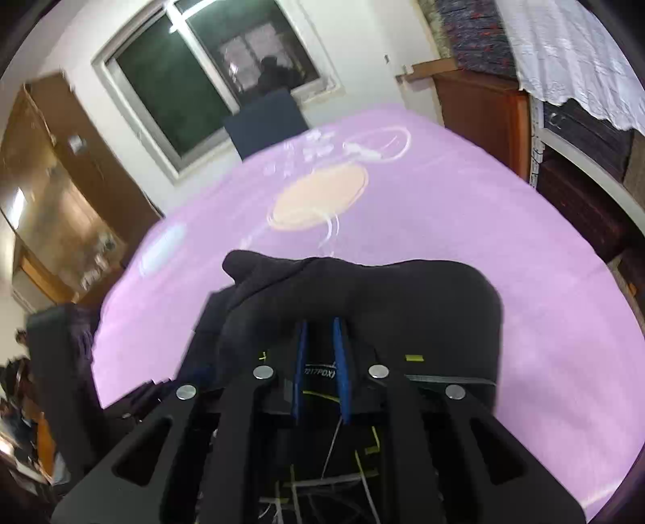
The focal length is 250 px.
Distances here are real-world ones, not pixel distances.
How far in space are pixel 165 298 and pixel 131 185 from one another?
1388mm

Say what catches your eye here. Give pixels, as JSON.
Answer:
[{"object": "black garment", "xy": [363, 294]}, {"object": "window", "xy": [194, 81]}]

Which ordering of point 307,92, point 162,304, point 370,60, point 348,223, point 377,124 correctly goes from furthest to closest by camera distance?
point 307,92 > point 370,60 > point 377,124 > point 162,304 > point 348,223

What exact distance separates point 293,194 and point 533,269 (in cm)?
34.4

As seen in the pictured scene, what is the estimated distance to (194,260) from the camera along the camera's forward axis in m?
0.388

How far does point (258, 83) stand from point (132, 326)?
1367mm

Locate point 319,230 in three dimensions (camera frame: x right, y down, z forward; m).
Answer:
(-0.001, -0.039, 0.296)

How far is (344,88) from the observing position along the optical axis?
1086 mm

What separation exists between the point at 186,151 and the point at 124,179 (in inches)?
18.26

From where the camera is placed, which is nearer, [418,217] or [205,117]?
[418,217]

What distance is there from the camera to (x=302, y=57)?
1.019m

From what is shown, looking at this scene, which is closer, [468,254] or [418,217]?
[468,254]

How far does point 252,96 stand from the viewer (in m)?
1.152

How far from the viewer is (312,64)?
1050mm

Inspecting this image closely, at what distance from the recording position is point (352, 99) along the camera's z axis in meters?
1.127

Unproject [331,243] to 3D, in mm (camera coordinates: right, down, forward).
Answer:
(13, -22, 272)

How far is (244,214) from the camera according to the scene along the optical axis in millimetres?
418

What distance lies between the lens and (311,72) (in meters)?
1.088
